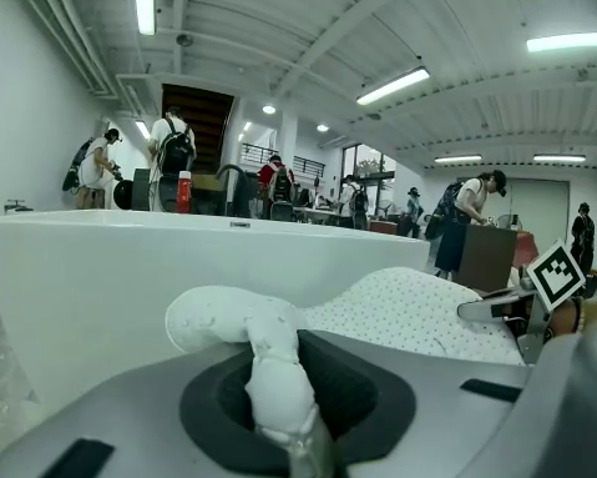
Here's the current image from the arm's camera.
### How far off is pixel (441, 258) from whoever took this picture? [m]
Pixel (441, 258) sits about 1.811 m away.

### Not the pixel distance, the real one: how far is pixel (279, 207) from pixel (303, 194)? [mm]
About 1832 mm apart.

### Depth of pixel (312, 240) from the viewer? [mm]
Depth: 415 mm.

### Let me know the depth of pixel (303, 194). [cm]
397.9 cm.

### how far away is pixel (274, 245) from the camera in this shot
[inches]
Somewhere near 14.5 in.

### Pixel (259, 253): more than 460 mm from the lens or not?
No

